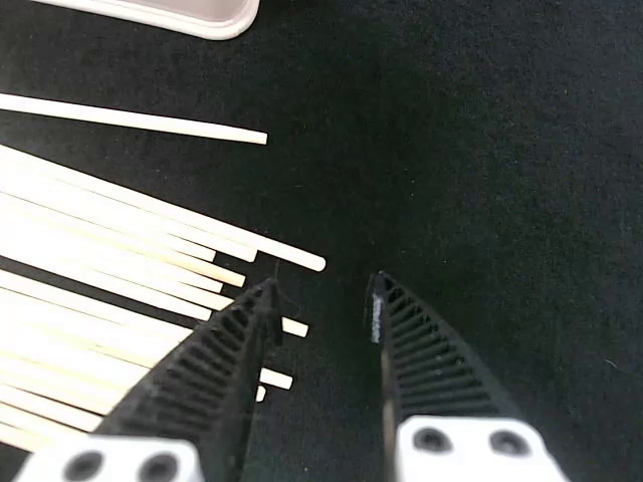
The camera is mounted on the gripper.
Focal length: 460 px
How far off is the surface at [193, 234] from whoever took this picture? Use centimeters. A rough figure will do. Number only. 18
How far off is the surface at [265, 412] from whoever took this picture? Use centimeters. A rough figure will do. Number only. 17
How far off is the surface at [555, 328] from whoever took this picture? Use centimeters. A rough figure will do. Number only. 19
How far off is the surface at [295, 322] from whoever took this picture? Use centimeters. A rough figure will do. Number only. 18
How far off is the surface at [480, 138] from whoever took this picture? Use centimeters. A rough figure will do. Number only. 20
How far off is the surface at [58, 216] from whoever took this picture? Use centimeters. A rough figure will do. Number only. 18
